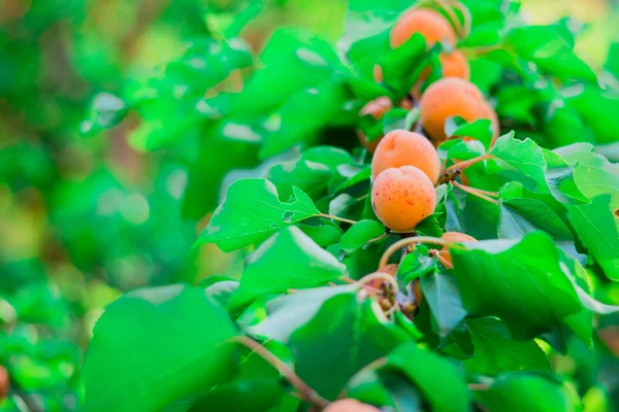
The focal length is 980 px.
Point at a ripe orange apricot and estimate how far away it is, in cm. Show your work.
Position in the image: (453, 106)
Edges: (419, 110), (487, 102)
Apparent size = sqrt((487 - 419)**2 + (110 - 102)**2) = 68 px
True size ~ 4.2 cm
Distance = focal length * true size / apparent size = 980 * 4.2 / 68 = 60.5 cm
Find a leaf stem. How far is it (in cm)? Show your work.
Position in the image: (284, 372)
Edges: (240, 336), (326, 406)
Apparent size = sqrt((326 - 240)**2 + (406 - 336)**2) = 111 px
True size ~ 4.6 cm
Distance = focal length * true size / apparent size = 980 * 4.6 / 111 = 40.6 cm
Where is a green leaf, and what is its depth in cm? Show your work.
Position in the image: (515, 283)
Edges: (451, 254), (580, 309)
Apparent size = sqrt((580 - 451)**2 + (309 - 254)**2) = 140 px
True size ~ 6.3 cm
Distance = focal length * true size / apparent size = 980 * 6.3 / 140 = 44.1 cm
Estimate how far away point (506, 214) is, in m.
0.508
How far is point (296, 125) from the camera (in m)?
0.662
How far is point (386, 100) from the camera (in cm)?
67.3
